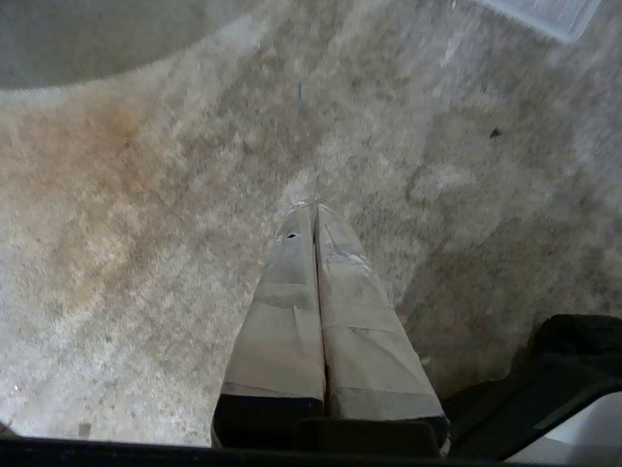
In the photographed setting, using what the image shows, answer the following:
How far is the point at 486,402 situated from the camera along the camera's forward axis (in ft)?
1.263

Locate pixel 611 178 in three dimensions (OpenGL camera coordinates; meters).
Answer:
(0.372, 0.069, -0.559)

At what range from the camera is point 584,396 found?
320 millimetres

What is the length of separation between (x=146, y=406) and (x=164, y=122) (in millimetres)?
385

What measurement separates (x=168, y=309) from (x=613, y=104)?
0.618 meters

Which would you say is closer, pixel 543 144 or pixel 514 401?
pixel 514 401

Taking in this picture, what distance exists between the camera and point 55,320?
54.2 centimetres

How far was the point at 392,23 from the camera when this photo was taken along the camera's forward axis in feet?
1.755

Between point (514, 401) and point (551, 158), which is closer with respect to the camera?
point (514, 401)

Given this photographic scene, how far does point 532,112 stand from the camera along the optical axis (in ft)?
1.801

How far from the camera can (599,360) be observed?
38.0 centimetres

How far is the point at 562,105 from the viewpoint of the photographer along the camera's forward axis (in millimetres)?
550

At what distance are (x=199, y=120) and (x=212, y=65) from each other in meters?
0.071

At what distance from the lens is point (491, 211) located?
55.5 cm

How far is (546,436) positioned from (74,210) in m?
0.562

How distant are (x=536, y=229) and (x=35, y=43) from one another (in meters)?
0.690

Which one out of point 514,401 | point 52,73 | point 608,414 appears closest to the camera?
point 608,414

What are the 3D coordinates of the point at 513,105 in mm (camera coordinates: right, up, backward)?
(249, 159, -547)

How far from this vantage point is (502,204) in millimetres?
555

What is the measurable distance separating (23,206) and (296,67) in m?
0.408

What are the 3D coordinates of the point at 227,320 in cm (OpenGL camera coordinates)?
(-11.4, -11.7, -55.1)

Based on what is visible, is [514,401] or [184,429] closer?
[514,401]

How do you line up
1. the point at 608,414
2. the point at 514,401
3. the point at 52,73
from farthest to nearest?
the point at 52,73, the point at 514,401, the point at 608,414
